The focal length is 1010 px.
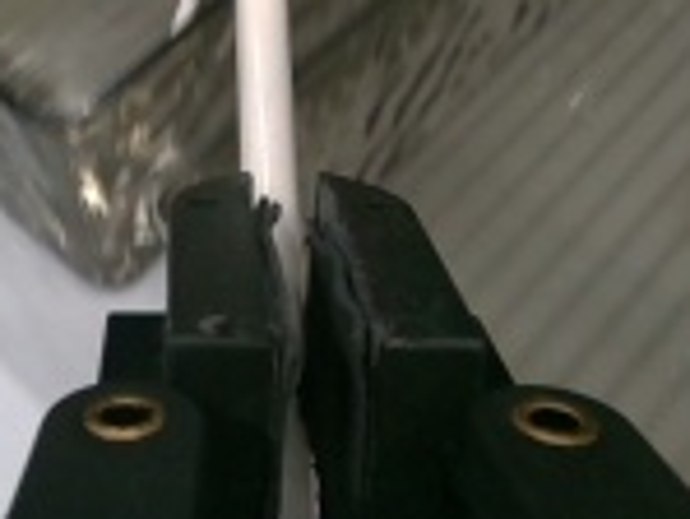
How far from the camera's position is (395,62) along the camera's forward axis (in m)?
0.244

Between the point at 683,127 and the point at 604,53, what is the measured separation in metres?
0.032

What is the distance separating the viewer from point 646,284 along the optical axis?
272 mm

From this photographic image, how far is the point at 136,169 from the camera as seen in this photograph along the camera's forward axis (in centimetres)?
22.5

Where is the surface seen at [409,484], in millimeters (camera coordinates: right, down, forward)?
(4, 16, 75)

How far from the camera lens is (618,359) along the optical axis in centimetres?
26.1

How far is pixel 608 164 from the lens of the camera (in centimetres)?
28.9

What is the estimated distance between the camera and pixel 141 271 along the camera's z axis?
0.265 m

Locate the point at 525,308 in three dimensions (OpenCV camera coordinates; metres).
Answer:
(0.044, 0.012, 0.266)

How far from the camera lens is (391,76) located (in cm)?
24.7

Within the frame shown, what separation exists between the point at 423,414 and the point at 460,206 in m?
0.210

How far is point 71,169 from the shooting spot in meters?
0.208

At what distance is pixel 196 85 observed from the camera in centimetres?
22.4

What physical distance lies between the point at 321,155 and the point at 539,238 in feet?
0.227

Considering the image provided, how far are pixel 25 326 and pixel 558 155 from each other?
15.3cm

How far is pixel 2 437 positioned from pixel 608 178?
0.174m

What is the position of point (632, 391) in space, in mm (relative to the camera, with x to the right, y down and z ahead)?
(67, 31, 257)
